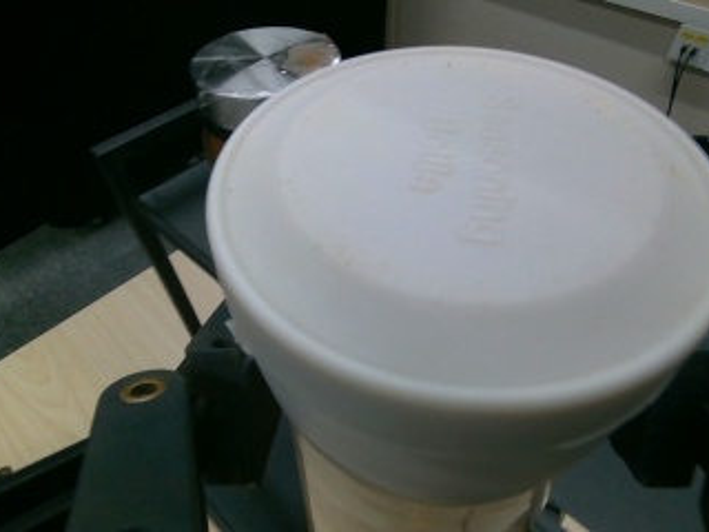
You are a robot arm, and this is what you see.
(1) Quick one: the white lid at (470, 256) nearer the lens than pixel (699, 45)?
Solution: yes
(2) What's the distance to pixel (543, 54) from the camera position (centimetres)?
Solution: about 137.0 cm
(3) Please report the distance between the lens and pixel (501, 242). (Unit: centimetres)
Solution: about 5.3 cm
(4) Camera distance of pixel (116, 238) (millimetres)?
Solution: about 1535 mm
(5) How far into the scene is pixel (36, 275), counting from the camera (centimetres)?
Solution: about 143.8 cm
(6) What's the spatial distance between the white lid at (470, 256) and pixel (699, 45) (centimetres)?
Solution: about 140.6 cm
